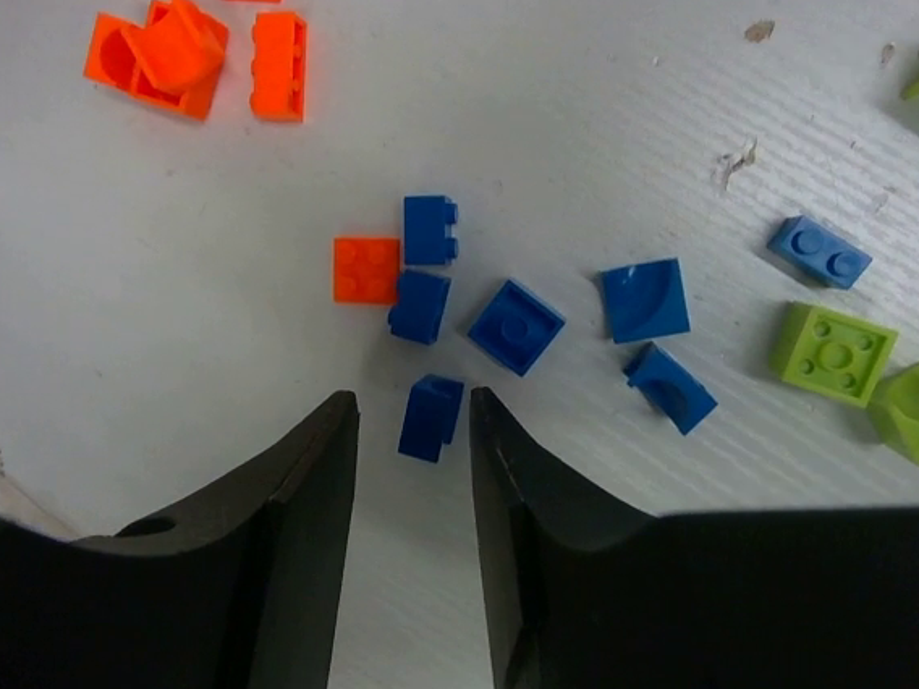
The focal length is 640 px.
In this photo, the way the orange brick at pixel (364, 259) must go, left or right, to reach the blue lego at pixel (516, 327) is right.
The orange brick at pixel (364, 259) lies, in relation to the blue brick at pixel (646, 306), on the left side of it in the image.
